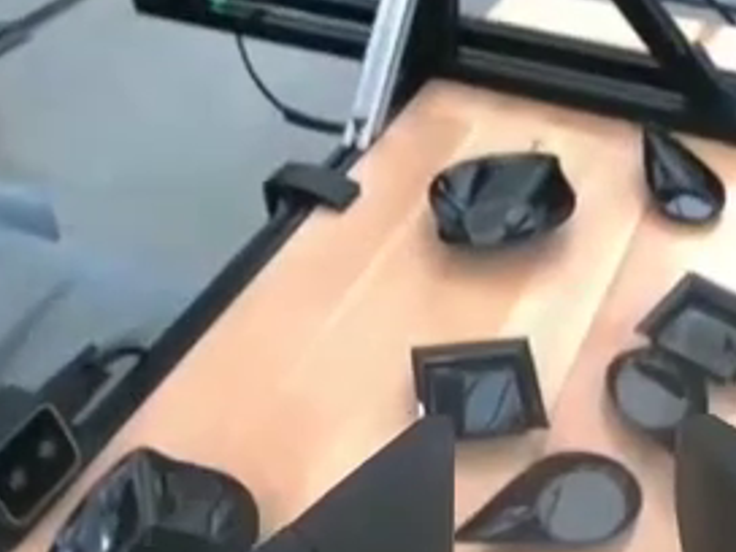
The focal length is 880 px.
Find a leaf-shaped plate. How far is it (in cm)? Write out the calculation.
Pixel: (553, 504)
Endpoints: (491, 500), (639, 500)
Size in pixels = 639 − 491 = 148 px
Real size ≈ 7.0 cm
Distance from the camera = focal length × real size / size in pixels = 880 × 7.0 / 148 = 41.6 cm
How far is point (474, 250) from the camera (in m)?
0.541
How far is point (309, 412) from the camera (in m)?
0.449
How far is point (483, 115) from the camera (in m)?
0.651
